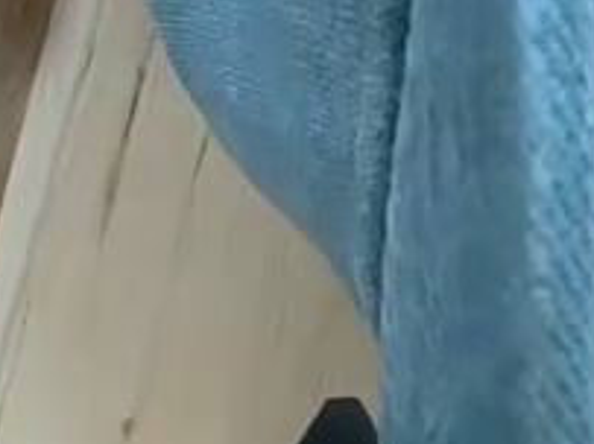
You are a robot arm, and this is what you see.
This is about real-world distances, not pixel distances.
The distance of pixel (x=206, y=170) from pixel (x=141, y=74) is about two centimetres.
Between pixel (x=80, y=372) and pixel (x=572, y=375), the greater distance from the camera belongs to pixel (x=80, y=372).
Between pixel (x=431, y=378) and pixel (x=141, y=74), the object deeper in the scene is pixel (x=141, y=74).
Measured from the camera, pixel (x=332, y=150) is ten centimetres away.
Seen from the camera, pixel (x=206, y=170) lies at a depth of eighteen centimetres.
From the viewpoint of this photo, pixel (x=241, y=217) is eighteen centimetres away.
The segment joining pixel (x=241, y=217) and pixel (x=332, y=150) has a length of eight centimetres.
